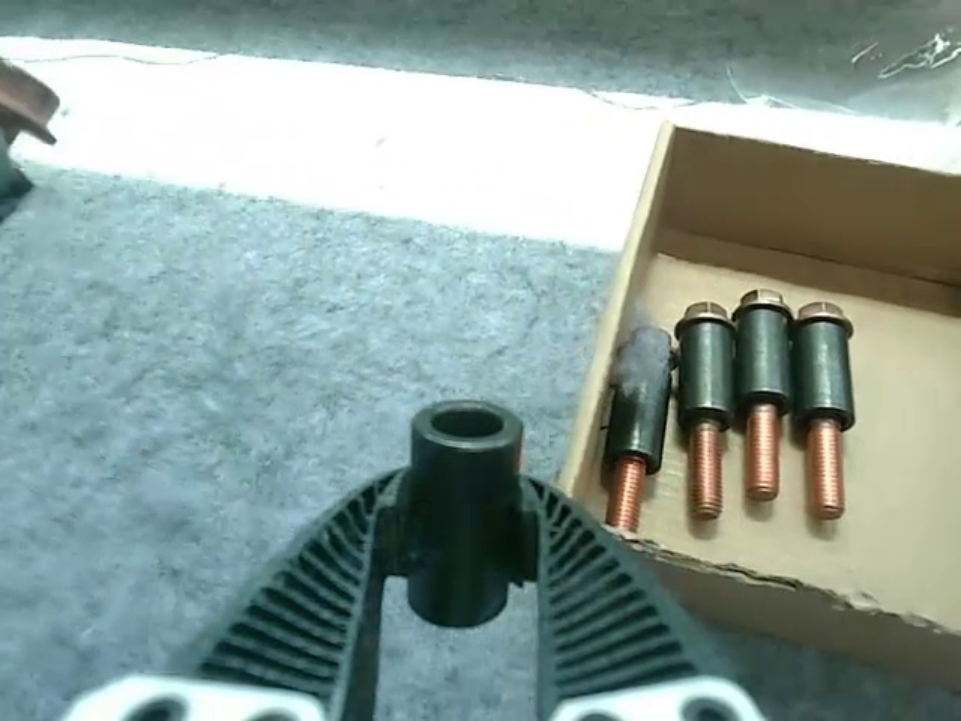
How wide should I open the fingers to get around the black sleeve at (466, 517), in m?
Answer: 0.021 m.
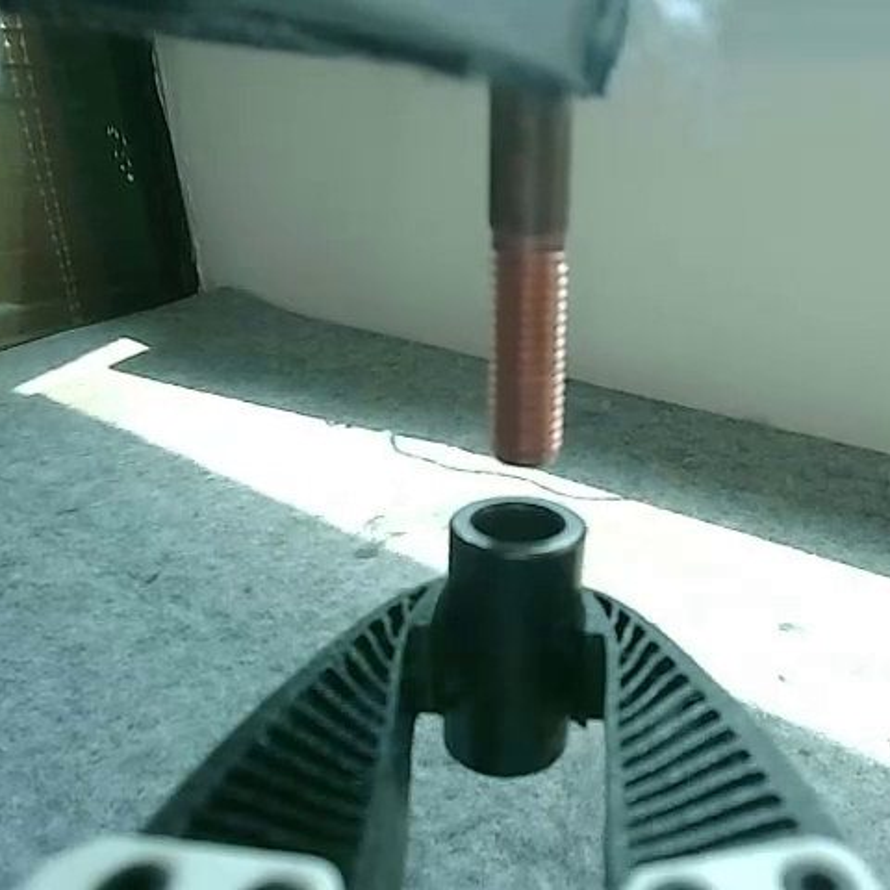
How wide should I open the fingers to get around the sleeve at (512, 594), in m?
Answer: 0.021 m.
